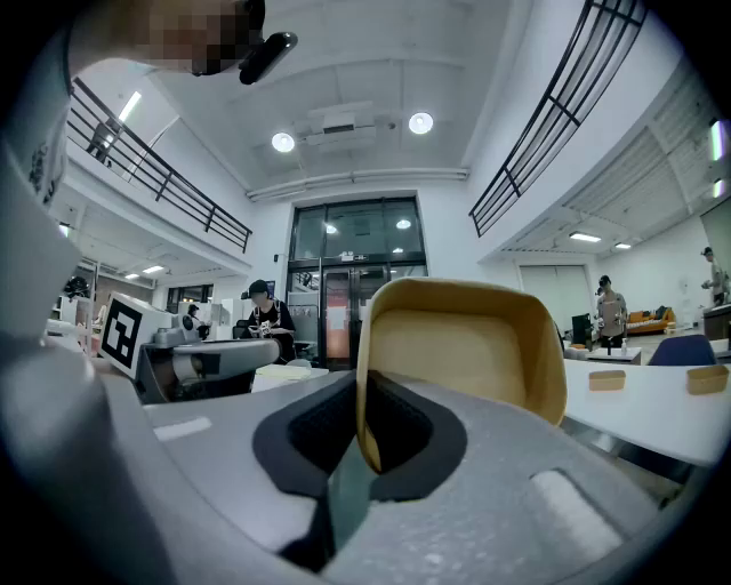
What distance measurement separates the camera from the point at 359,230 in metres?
4.294

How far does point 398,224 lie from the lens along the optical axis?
4.213 meters

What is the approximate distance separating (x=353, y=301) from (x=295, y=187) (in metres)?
3.347

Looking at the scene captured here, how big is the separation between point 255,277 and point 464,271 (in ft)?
16.297

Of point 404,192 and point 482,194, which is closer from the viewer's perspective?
point 482,194

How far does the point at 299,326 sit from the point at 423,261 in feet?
10.468

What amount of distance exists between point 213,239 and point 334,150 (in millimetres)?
3447

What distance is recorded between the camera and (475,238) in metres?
3.561

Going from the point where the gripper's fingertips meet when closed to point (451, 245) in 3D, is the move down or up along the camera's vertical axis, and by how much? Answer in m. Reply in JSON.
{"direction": "up", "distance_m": 0.993}

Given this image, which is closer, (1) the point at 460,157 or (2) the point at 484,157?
(2) the point at 484,157

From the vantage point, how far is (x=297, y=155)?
348.5cm

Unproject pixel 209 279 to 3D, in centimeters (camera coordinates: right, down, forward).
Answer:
(-485.0, -23.5, 432.0)

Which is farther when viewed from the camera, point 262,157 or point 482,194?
point 262,157

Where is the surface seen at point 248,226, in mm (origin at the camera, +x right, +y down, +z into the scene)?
(-3277, -1684, 4175)

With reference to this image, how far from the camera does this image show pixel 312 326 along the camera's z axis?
3.743 m

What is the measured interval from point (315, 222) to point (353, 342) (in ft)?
10.735

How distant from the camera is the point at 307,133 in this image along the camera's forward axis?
120.34 inches

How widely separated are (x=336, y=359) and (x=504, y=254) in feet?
15.058

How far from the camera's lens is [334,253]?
13.897 ft

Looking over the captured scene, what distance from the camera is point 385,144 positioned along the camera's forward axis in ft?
11.993

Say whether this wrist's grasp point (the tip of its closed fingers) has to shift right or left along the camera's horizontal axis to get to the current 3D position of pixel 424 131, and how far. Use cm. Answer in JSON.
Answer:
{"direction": "right", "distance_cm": 121.4}

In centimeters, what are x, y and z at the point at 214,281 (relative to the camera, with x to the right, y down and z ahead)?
(-451.3, -15.7, 420.5)

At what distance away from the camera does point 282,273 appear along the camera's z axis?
156.08 inches

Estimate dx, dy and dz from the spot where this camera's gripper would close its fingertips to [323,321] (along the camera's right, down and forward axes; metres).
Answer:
(-0.945, 0.739, 3.741)

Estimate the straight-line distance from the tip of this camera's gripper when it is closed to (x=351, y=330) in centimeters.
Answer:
377.6
